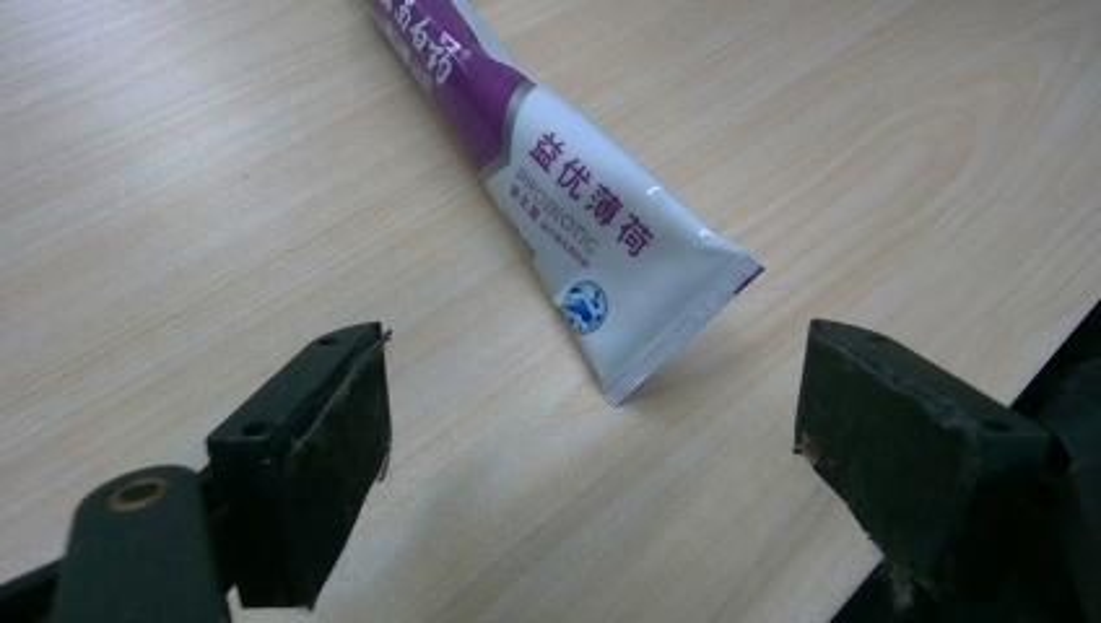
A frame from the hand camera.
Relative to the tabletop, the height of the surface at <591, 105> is 0.0 centimeters.
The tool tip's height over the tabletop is 2.6 centimeters.
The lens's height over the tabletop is 12.7 centimeters.
